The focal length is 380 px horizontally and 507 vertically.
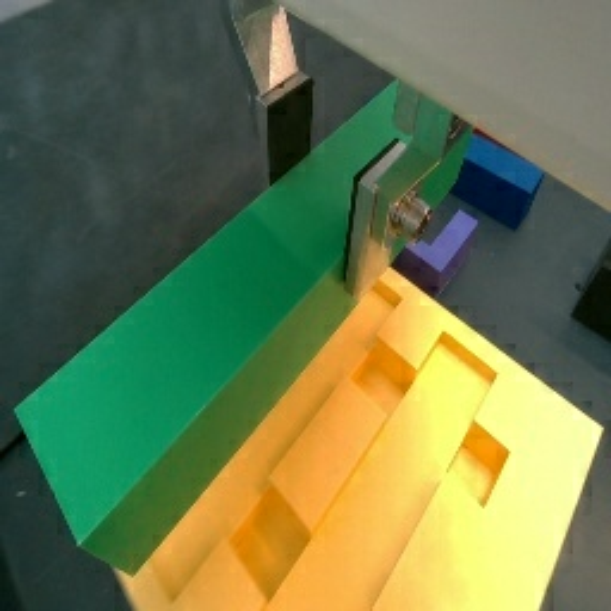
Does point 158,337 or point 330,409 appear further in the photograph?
point 330,409

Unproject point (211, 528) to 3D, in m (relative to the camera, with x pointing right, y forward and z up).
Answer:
(-0.049, 0.211, -0.094)

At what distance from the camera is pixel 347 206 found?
0.447 ft

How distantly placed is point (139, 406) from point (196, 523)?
5.32 inches

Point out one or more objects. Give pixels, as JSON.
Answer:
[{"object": "board", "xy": [454, 478]}]

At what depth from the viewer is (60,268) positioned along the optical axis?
0.990ft

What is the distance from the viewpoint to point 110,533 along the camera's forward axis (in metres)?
0.092

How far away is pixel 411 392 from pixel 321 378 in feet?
0.198

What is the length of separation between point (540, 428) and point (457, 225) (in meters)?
0.167

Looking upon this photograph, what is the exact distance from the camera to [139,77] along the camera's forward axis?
335 mm

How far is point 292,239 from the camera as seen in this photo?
13.0cm

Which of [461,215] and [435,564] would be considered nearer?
[435,564]

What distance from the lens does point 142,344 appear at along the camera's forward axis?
4.30 inches

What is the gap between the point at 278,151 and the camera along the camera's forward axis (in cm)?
13.7

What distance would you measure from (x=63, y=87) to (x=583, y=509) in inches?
17.93

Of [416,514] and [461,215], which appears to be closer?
[416,514]

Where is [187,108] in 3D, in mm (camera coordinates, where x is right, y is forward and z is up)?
(-107, 358, 144)

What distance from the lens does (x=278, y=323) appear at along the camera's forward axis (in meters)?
0.114
